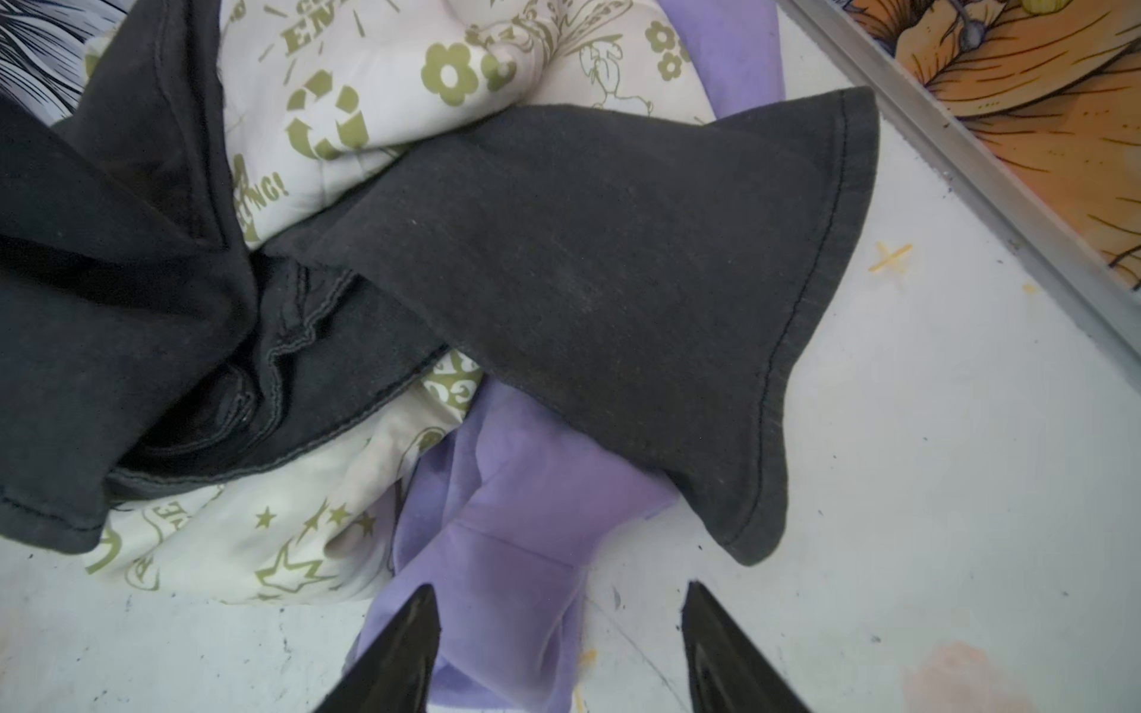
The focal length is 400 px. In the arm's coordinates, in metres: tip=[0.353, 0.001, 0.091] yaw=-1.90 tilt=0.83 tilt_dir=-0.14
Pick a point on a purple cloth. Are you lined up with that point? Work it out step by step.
Purple cloth: at (520, 494)
Spot straight below the gripper: (570, 593)
Offset right in the picture: about -0.014 m
Offset up in the picture: about 0.026 m
Picture right, in the arm's axes = (cos(yaw), sin(yaw)) = (cos(-1.90), sin(-1.90)) = (-0.323, -0.946)
Picture up, in the arm's axes = (-sin(yaw), cos(yaw)) = (0.946, -0.323)
Move = offset right * picture right + offset up * picture up = -0.014 * (-0.323, -0.946) + 0.026 * (0.946, -0.323) = (0.029, 0.005) m
Target = tip + move = (0.353, 0.001) + (0.029, 0.005) = (0.382, 0.006) m
Length of the move = sqrt(0.029^2 + 0.005^2) = 0.029 m
Lined up (within 0.02 m)? 0.029 >= 0.02, so no
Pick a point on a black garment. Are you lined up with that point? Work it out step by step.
Black garment: at (632, 280)
Spot straight below the gripper: (570, 593)
Offset right in the picture: about 0.023 m
Offset up in the picture: about 0.096 m
Picture right, in the arm's axes = (cos(yaw), sin(yaw)) = (cos(-1.90), sin(-1.90)) = (-0.323, -0.946)
Picture up, in the arm's axes = (-sin(yaw), cos(yaw)) = (0.946, -0.323)
Move = offset right * picture right + offset up * picture up = 0.023 * (-0.323, -0.946) + 0.096 * (0.946, -0.323) = (0.083, -0.053) m
Target = tip + move = (0.353, 0.001) + (0.083, -0.053) = (0.436, -0.052) m
Length of the move = sqrt(0.083^2 + (-0.053)^2) = 0.098 m
Lined up (within 0.02 m)? 0.098 >= 0.02, so no
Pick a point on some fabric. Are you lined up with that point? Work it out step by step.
Fabric: at (346, 80)
Spot straight below the gripper: (570, 593)
Offset right in the picture: about -0.064 m
Offset up in the picture: about 0.146 m
Picture right, in the arm's axes = (cos(yaw), sin(yaw)) = (cos(-1.90), sin(-1.90)) = (-0.323, -0.946)
Picture up, in the arm's axes = (-sin(yaw), cos(yaw)) = (0.946, -0.323)
Move = offset right * picture right + offset up * picture up = -0.064 * (-0.323, -0.946) + 0.146 * (0.946, -0.323) = (0.159, 0.013) m
Target = tip + move = (0.353, 0.001) + (0.159, 0.013) = (0.512, 0.014) m
Length of the move = sqrt(0.159^2 + 0.013^2) = 0.160 m
Lined up (within 0.02 m)? 0.160 >= 0.02, so no
